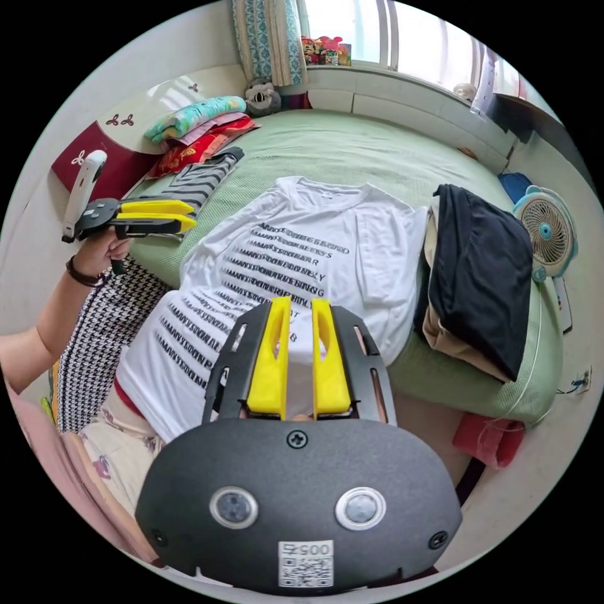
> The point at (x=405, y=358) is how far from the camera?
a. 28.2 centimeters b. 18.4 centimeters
a
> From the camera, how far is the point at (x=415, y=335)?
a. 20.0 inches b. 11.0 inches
b
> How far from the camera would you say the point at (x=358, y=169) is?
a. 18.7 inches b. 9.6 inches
a
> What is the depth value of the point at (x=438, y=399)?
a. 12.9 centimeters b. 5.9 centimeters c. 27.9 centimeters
c
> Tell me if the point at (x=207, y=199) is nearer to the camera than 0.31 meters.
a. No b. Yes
a
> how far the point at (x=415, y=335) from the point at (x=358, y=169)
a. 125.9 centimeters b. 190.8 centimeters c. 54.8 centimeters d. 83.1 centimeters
c
